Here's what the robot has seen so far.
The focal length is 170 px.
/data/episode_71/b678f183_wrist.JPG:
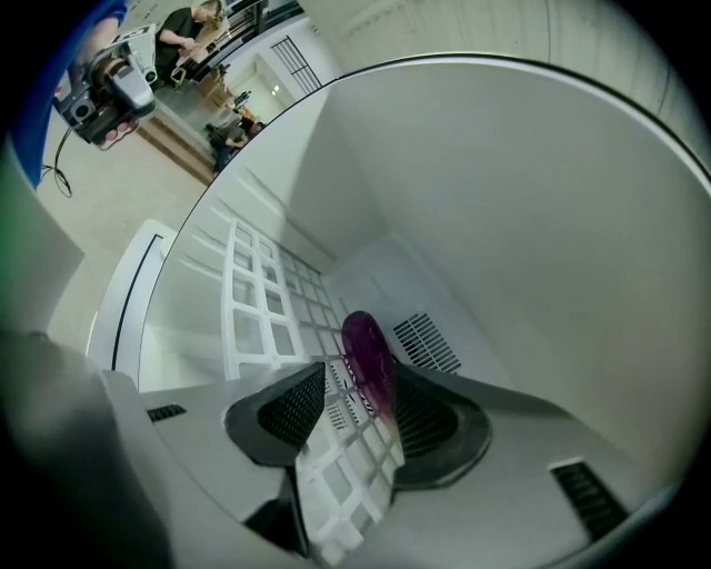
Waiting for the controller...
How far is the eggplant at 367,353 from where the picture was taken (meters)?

approx. 0.164 metres

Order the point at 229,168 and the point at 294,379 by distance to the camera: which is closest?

the point at 294,379

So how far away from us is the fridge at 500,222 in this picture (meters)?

approx. 0.069 metres

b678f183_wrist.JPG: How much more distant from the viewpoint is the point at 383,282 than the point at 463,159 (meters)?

approx. 0.170 metres

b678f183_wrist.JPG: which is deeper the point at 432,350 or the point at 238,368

the point at 432,350

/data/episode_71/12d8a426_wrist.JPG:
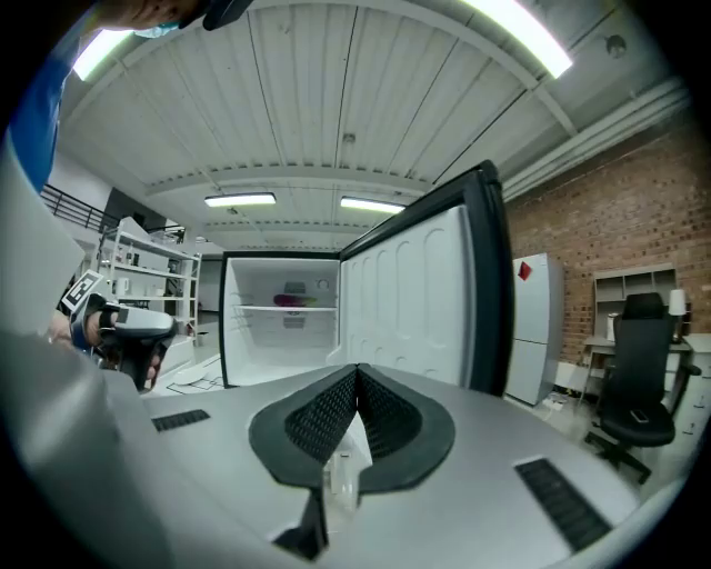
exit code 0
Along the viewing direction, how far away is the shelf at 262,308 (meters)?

approx. 0.527 metres

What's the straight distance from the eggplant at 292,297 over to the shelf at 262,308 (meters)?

approx. 0.146 metres

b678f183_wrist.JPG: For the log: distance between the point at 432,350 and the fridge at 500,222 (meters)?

approx. 0.160 metres

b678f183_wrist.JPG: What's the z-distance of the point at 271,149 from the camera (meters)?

approx. 0.119 metres

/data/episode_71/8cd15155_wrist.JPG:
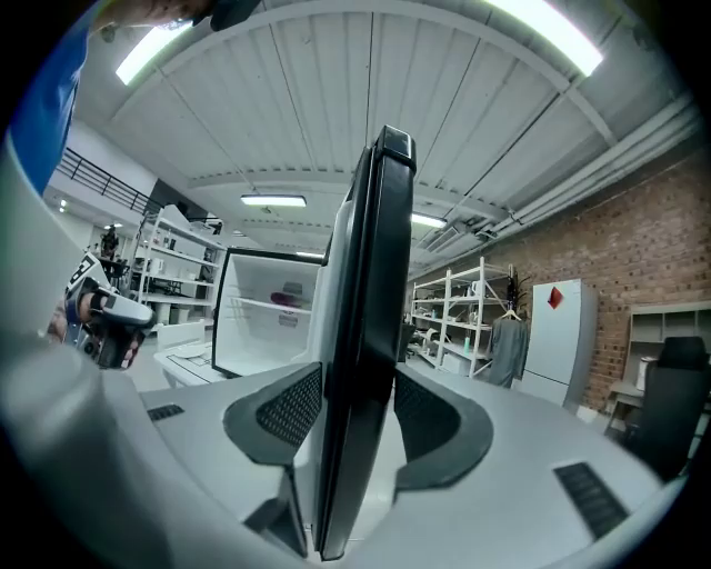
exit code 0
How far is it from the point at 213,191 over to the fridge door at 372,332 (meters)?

approx. 4.346 metres

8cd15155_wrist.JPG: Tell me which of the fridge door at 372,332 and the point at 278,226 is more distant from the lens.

the point at 278,226

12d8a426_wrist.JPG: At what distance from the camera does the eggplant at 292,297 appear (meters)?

approx. 0.658 metres

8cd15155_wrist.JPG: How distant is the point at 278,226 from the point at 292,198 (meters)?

approx. 2.160 metres

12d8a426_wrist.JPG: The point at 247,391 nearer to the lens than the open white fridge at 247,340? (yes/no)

yes

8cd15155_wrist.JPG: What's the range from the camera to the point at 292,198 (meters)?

approx. 2.388 metres

